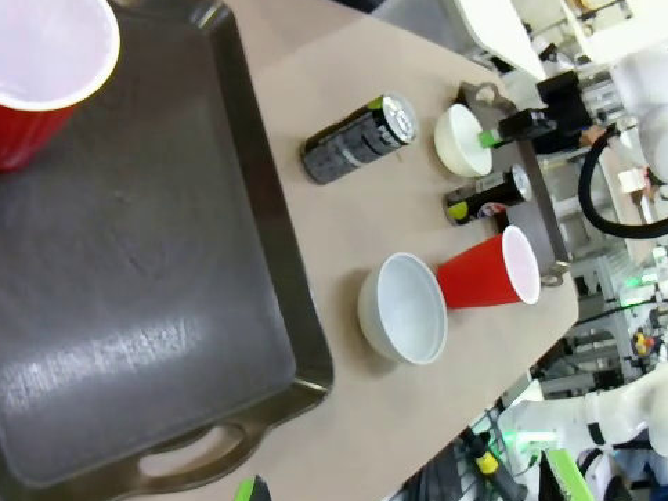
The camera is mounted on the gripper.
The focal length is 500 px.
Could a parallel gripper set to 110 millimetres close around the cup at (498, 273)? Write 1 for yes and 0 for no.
1
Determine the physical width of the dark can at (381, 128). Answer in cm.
I'd put it at 4.5 centimetres.
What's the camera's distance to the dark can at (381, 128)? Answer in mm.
Depth: 416 millimetres.
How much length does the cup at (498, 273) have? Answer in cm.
Probably 12.3 centimetres.
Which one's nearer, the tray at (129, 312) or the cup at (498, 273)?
That would be the tray.
